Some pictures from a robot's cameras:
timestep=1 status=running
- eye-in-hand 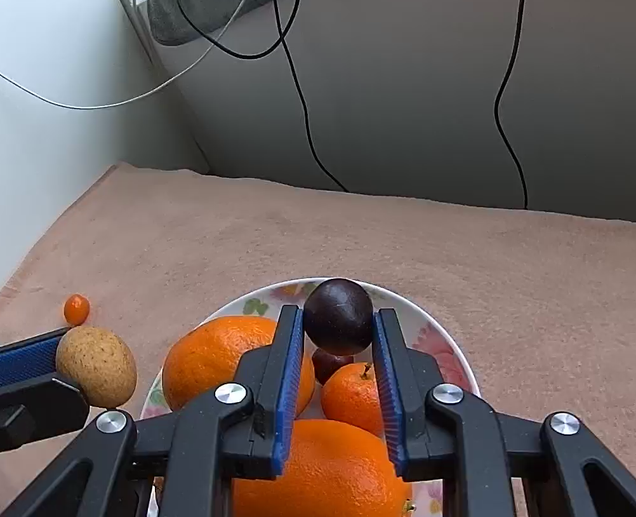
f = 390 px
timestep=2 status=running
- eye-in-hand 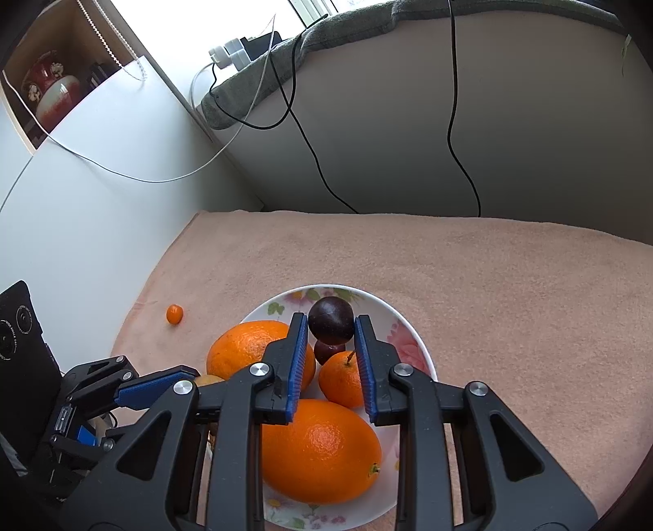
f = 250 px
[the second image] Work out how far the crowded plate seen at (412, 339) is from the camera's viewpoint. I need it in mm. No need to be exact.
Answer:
I'd say 131 millimetres.
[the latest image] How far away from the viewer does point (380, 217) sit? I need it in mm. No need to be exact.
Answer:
247 millimetres.
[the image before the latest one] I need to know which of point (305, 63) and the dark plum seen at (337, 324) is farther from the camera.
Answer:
Point (305, 63) is further away.
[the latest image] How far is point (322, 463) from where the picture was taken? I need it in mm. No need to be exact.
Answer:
I'd say 83 millimetres.
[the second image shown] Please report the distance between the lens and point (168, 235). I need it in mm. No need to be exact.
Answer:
That's 455 millimetres.
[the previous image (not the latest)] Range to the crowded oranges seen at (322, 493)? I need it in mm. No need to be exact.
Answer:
I'd estimate 116 millimetres.
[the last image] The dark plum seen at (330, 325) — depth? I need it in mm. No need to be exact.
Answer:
115 millimetres from the camera.
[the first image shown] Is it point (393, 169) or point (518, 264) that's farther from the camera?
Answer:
It's point (393, 169).
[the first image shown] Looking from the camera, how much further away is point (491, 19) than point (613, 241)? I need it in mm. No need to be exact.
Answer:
It's 58 millimetres farther away.
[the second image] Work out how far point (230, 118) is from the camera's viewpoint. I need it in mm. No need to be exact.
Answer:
Approximately 403 millimetres.
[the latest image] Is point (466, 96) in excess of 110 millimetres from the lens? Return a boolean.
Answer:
true
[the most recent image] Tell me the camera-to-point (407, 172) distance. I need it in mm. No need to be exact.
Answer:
That's 336 millimetres.
